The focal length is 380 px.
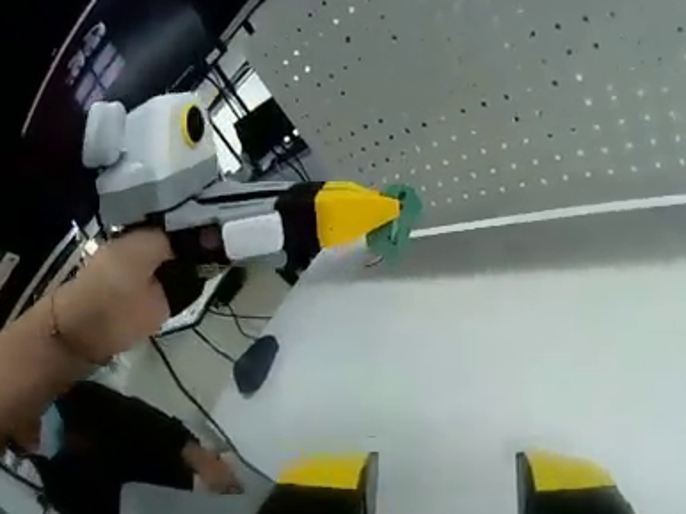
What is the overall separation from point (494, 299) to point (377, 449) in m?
0.184

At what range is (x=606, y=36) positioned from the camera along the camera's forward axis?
8.34 inches

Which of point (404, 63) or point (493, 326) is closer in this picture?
point (493, 326)

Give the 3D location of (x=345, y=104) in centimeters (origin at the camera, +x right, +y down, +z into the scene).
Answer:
(-0.4, -18.6, 43.6)

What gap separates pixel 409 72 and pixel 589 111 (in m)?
0.184

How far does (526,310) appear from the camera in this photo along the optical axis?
31.0 centimetres

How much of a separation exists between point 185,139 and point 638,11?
335mm

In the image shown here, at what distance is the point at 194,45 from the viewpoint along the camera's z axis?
56.8cm

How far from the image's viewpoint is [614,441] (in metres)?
0.173

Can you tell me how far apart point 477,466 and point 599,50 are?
35.2 cm

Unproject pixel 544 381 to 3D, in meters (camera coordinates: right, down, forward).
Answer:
(0.151, 0.096, 0.246)

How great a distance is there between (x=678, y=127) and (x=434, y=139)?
261mm

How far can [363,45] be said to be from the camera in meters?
0.360

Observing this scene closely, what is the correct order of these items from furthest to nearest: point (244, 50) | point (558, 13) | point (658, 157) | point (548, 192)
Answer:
1. point (244, 50)
2. point (548, 192)
3. point (658, 157)
4. point (558, 13)

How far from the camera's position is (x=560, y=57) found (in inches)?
9.94

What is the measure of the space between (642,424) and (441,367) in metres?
0.190

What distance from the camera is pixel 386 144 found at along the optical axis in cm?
44.8

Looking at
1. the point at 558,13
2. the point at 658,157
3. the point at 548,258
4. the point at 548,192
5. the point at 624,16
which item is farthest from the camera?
the point at 548,192

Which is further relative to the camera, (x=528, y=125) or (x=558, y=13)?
(x=528, y=125)

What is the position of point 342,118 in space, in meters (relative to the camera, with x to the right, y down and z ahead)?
(-0.008, -0.175, 0.458)

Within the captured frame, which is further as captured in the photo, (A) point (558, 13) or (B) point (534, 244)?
(B) point (534, 244)

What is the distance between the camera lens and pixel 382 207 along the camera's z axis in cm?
20.2

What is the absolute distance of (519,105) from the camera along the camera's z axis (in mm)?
310
